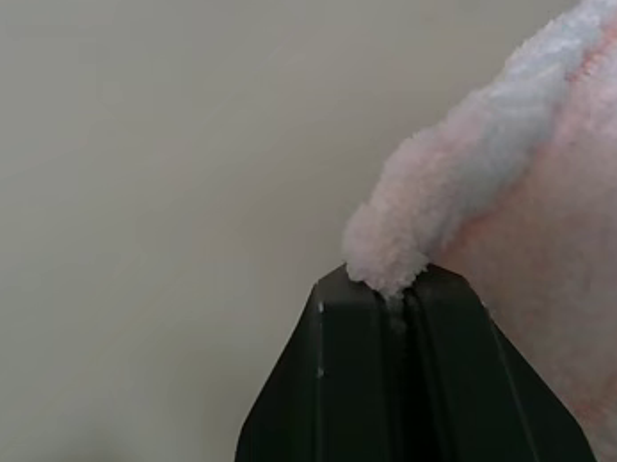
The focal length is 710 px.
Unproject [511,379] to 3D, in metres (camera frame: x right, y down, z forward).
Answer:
(0.019, 0.014, 0.067)

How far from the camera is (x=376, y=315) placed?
0.076 m

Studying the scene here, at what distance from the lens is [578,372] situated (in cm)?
9.1

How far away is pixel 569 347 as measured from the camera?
93 millimetres

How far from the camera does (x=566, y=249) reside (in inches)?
3.88

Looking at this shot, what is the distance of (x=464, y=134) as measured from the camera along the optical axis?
0.089 metres

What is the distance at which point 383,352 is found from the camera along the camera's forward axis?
2.82 inches

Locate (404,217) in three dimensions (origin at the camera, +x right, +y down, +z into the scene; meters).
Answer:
(0.012, -0.002, 0.085)

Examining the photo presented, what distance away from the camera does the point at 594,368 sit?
9.1cm

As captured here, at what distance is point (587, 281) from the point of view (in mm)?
97

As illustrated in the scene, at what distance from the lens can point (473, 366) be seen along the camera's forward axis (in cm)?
6.8

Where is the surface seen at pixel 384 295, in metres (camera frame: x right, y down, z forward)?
(0.009, 0.007, 0.080)
